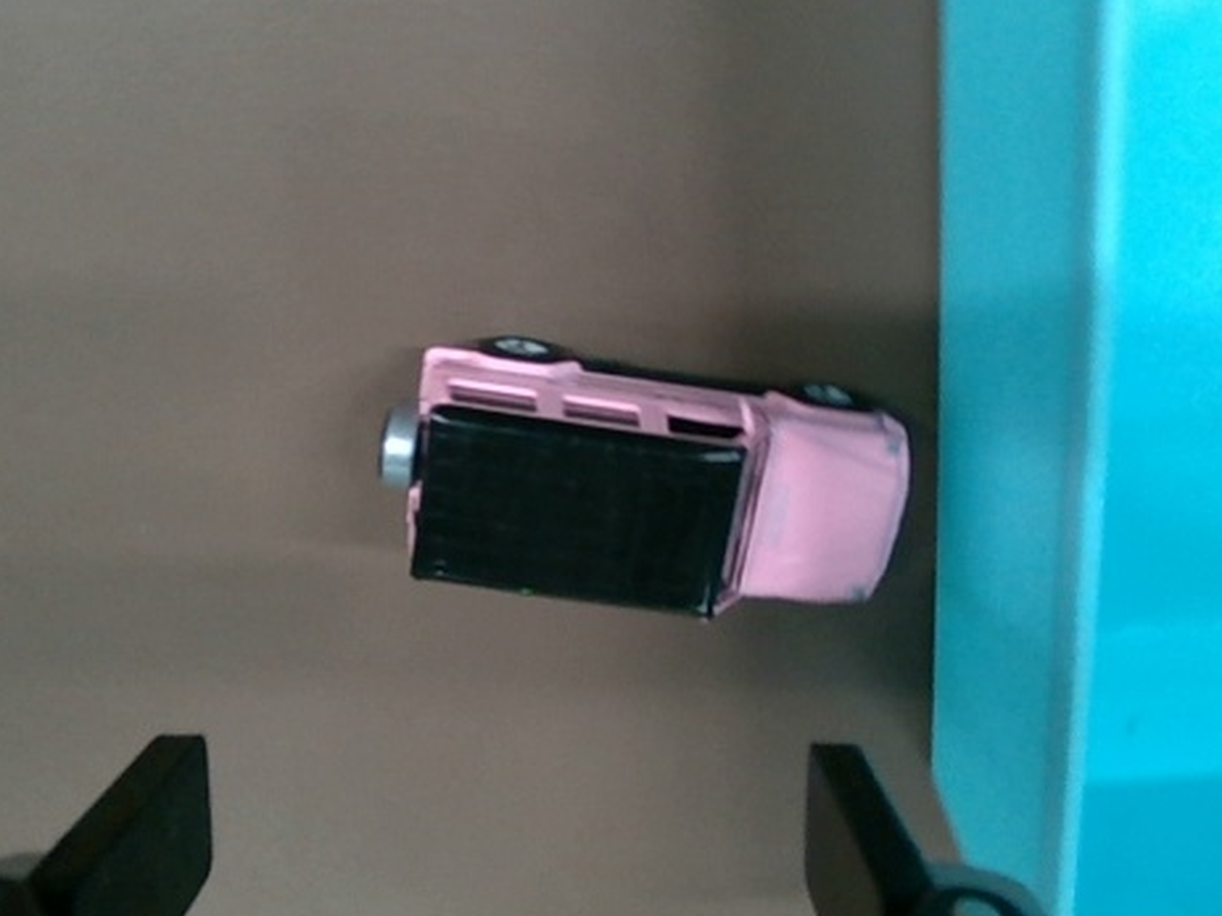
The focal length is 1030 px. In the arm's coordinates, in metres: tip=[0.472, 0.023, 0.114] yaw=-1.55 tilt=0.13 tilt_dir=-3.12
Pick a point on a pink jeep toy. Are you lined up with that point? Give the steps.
Pink jeep toy: pixel (563, 476)
Spot straight below the gripper: (533, 566)
Gap right in the image ≈ 0.007 m
Gap up in the image ≈ 0.022 m
Image right, in the arm's axes = (cos(yaw), sin(yaw)) = (cos(-1.55), sin(-1.55)) = (0.021, -1.000)
Image up, in the arm's axes = (-sin(yaw), cos(yaw)) = (1.000, 0.021)
Move = gap right × image right + gap up × image up = 0.007 × (0.021, -1.000) + 0.022 × (1.000, 0.021) = (0.022, -0.007) m
Goal = tip + move = (0.472, 0.023) + (0.022, -0.007) = (0.494, 0.016) m
Length of the move = √(0.022² + (-0.007)²) = 0.023 m
Lined up (within 0.02 m)? 0.023 ≥ 0.02, so no
